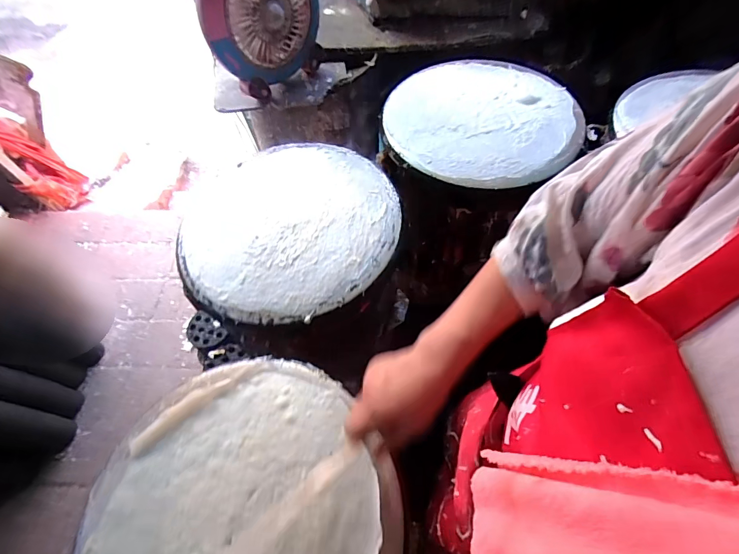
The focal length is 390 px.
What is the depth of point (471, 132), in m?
0.750
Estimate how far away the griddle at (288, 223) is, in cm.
65.7
